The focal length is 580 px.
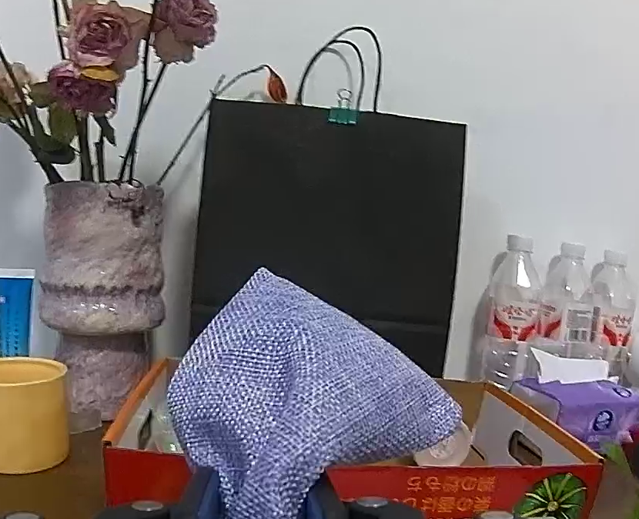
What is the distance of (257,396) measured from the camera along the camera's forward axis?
5.77 inches

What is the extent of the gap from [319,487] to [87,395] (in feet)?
1.58

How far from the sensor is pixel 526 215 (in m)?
0.70

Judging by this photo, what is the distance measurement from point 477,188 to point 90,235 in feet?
1.48

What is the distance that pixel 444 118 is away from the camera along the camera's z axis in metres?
0.68

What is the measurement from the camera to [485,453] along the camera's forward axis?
1.741 feet

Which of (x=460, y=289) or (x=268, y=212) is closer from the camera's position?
(x=268, y=212)

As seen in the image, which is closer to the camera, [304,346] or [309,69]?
[304,346]

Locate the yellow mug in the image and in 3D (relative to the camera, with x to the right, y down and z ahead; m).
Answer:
(16, 414), at (-0.235, 0.116, 0.391)

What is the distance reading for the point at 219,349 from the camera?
0.16 meters

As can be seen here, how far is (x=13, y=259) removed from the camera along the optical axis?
0.63 meters

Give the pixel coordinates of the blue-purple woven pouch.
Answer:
(306,390)

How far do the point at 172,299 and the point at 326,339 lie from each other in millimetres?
510

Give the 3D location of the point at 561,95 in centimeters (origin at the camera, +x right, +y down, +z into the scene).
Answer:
(32.2, -22.4, 69.7)

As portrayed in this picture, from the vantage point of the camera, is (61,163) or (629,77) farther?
(629,77)

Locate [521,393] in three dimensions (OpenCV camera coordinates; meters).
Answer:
(0.228, 0.142, 0.601)

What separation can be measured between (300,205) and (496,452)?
0.30 m

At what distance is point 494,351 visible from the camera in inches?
25.71

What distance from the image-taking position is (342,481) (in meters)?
0.32
